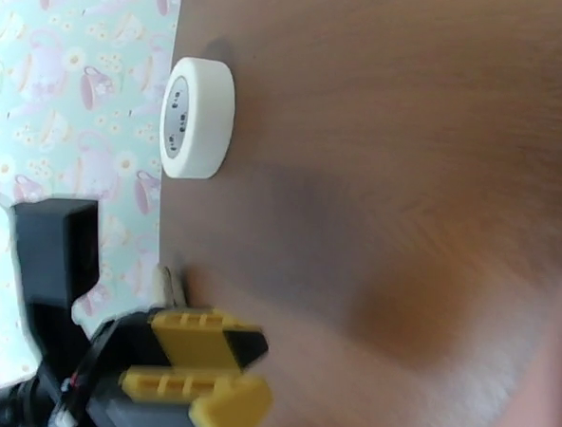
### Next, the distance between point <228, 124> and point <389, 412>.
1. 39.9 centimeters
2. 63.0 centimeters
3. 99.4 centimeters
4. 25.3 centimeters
4.

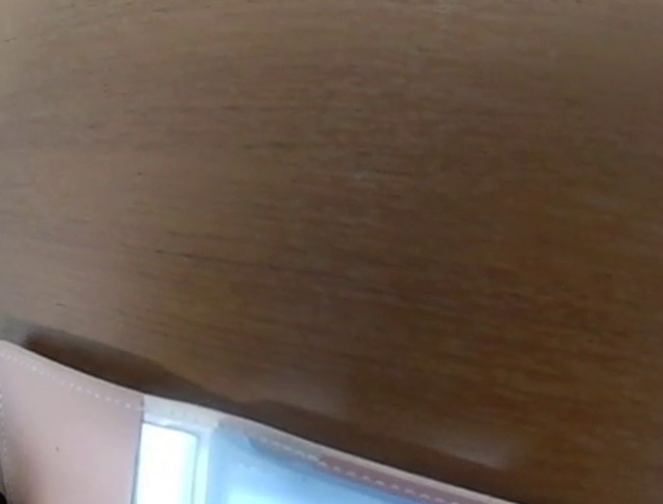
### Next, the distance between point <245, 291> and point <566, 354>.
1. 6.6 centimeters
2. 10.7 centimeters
1.

